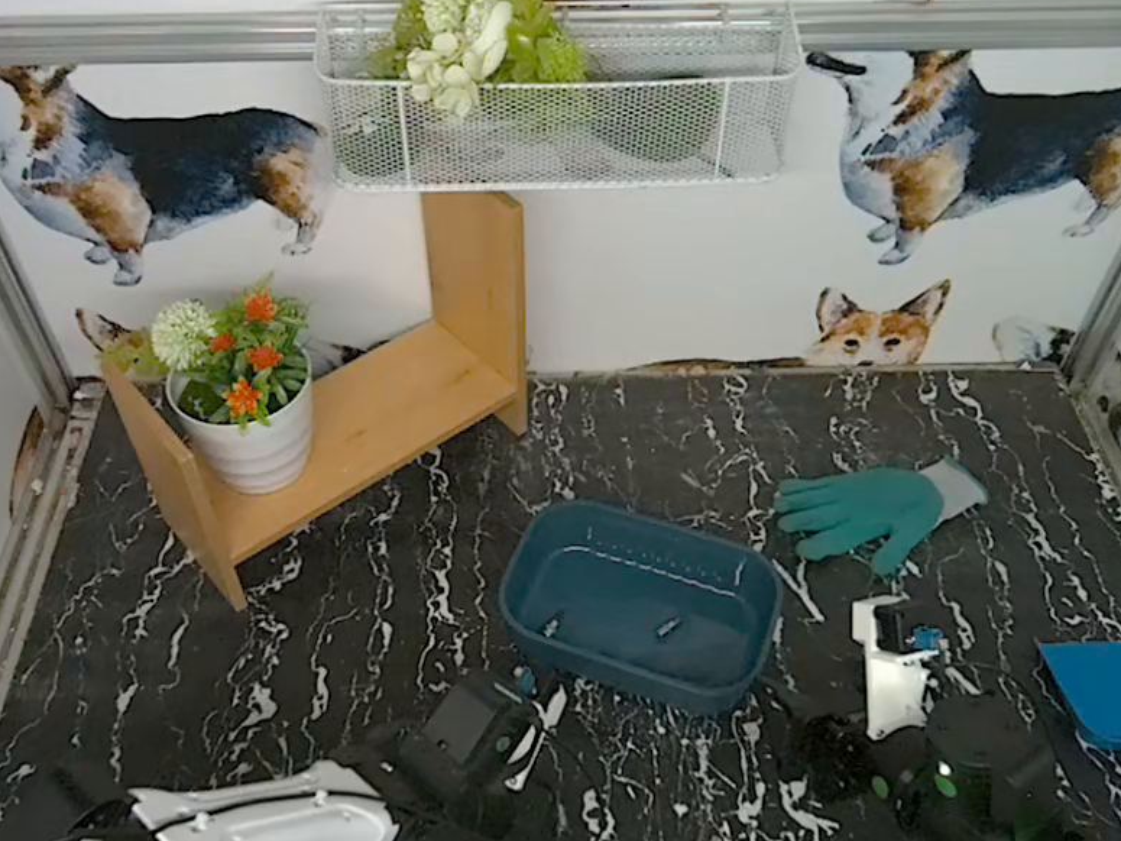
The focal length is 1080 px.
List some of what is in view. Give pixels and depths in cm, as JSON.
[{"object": "teal plastic storage box", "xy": [647, 608], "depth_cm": 105.3}, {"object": "green work glove", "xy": [832, 516], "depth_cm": 109.8}, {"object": "wooden shelf", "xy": [382, 411], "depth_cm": 113.8}, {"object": "white pot with flowers", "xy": [239, 379], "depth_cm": 94.1}]
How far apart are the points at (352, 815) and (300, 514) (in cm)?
46.7
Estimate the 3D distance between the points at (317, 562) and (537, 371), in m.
0.357
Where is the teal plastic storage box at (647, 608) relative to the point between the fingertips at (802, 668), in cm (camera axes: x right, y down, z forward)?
-9.6, -1.8, 21.9
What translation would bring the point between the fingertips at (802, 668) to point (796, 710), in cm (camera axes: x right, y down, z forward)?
-2.8, 1.2, -9.4
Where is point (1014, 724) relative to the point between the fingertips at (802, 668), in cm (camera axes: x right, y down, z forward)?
7.6, -0.3, -19.8
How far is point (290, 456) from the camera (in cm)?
100.5
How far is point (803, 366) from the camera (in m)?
1.281
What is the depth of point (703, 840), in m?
0.893
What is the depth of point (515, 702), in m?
0.736
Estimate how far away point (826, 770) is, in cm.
74.0
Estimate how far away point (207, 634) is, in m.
1.033
